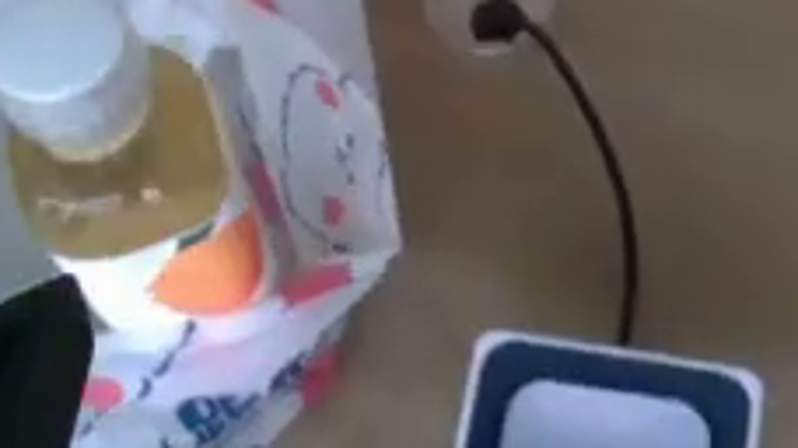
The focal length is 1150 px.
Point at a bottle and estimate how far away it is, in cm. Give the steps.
Position in the image: (120, 159)
Edges: (18, 198), (221, 124)
Apparent size = √((221 - 18)² + (198 - 124)²) = 216 px
Actual size ≈ 6.1 cm
Distance from the camera = focal length · actual size / apparent size = 1150 · 6.1 / 216 = 32.5 cm
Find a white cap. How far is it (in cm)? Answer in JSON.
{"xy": [68, 57], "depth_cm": 29.3}
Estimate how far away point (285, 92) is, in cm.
42.3
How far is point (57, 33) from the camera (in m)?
0.294
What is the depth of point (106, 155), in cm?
31.2
